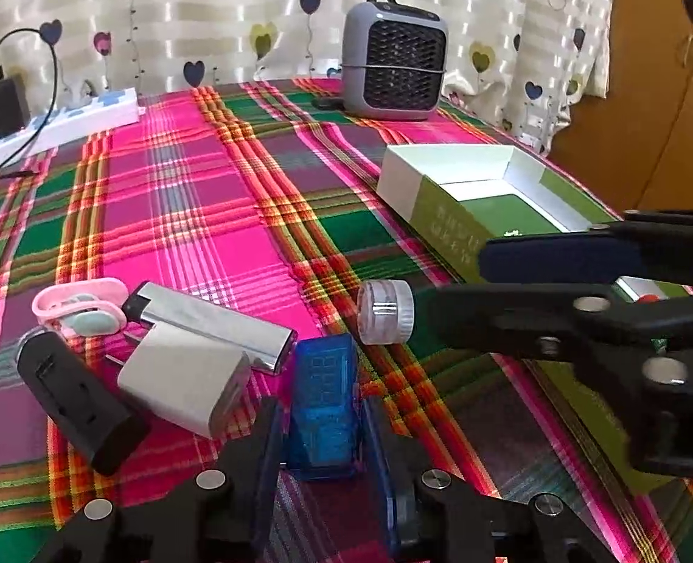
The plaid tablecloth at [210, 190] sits 0.236 m from the camera.
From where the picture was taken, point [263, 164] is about 0.271 m away.
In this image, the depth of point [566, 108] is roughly 0.830 m.
